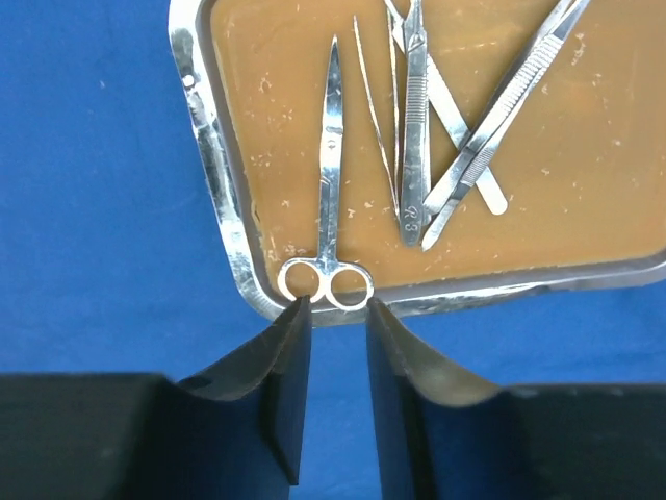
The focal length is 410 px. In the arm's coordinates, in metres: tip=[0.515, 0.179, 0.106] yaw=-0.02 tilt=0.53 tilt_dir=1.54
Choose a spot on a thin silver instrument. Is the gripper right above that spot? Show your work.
Thin silver instrument: pixel (325, 265)
Where the gripper would land: (337, 241)
Error right in the picture ≈ -0.007 m
Error up in the picture ≈ -0.014 m
Picture right, in the arm's axes = (cos(yaw), sin(yaw)) = (cos(-0.02), sin(-0.02)) = (1.000, -0.020)
Picture up, in the arm's axes = (-sin(yaw), cos(yaw)) = (0.020, 1.000)
Move = error right × picture right + error up × picture up = -0.007 × (1.000, -0.020) + (-0.014) × (0.020, 1.000) = (-0.007, -0.014) m
Goal = tip + move = (0.515, 0.179) + (-0.007, -0.014) = (0.508, 0.165) m
Distance to move = √((-0.007)² + (-0.014)²) = 0.016 m
Lined up (within 0.02 m)? 0.016 < 0.02, so yes
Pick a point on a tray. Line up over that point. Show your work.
Tray: pixel (440, 296)
Where the gripper would land: (337, 241)
Error right in the picture ≈ 0.058 m
Error up in the picture ≈ -0.032 m
Picture right, in the arm's axes = (cos(yaw), sin(yaw)) = (cos(-0.02), sin(-0.02)) = (1.000, -0.020)
Picture up, in the arm's axes = (-sin(yaw), cos(yaw)) = (0.020, 1.000)
Move = error right × picture right + error up × picture up = 0.058 × (1.000, -0.020) + (-0.032) × (0.020, 1.000) = (0.057, -0.033) m
Goal = tip + move = (0.515, 0.179) + (0.057, -0.033) = (0.572, 0.146) m
Distance to move = √(0.057² + (-0.033)²) = 0.066 m
Lined up already (within 0.02 m)? 0.066 ≥ 0.02, so no
